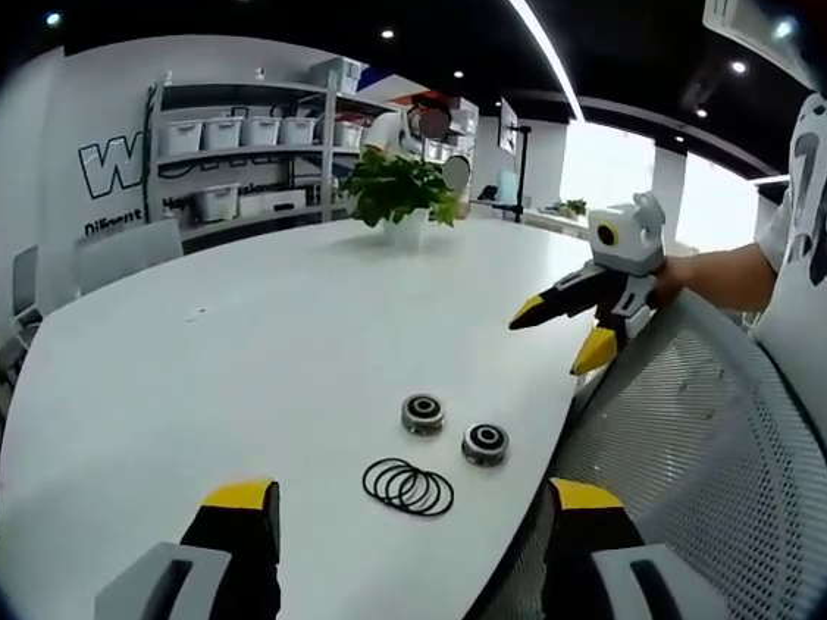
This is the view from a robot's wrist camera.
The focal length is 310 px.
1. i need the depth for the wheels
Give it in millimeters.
Around 287 millimeters
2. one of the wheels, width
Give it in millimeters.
Around 40 millimeters
